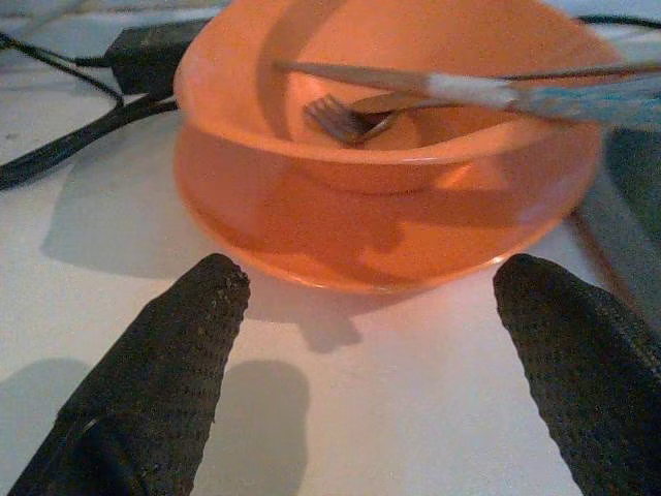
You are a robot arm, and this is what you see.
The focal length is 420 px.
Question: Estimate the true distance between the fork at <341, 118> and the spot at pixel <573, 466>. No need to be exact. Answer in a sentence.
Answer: The actual distance between the fork at <341, 118> and the spot at pixel <573, 466> is close to 19 cm.

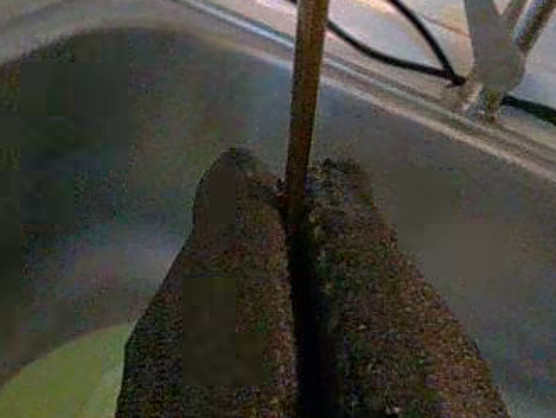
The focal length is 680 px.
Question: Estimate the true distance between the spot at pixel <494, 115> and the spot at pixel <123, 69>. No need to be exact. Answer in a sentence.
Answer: The actual distance between the spot at pixel <494, 115> and the spot at pixel <123, 69> is close to 25 cm.

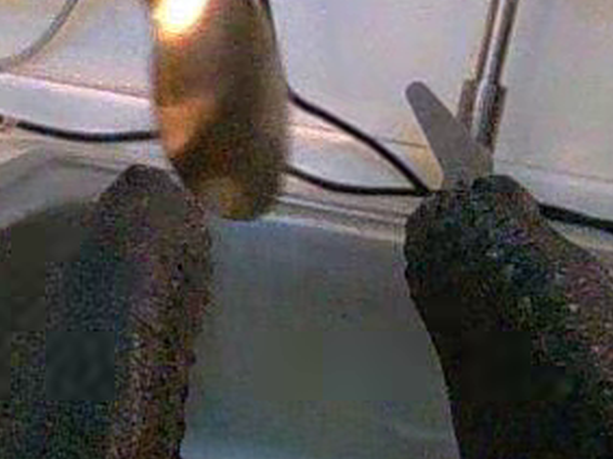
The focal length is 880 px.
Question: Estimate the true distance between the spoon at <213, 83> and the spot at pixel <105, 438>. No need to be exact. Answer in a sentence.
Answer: The actual distance between the spoon at <213, 83> and the spot at pixel <105, 438> is close to 11 cm.

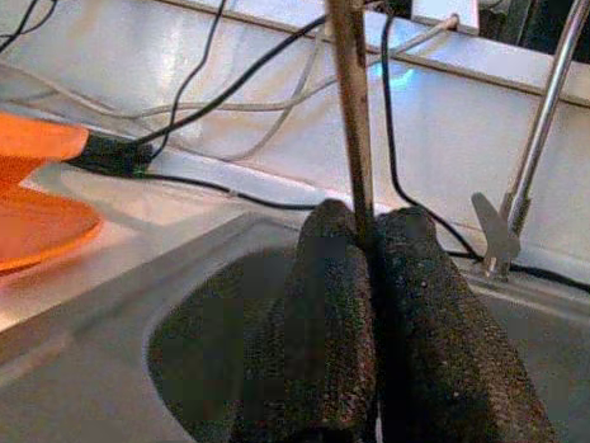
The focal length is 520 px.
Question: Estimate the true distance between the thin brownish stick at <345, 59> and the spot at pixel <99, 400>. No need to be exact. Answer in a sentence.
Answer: The actual distance between the thin brownish stick at <345, 59> and the spot at pixel <99, 400> is close to 16 cm.

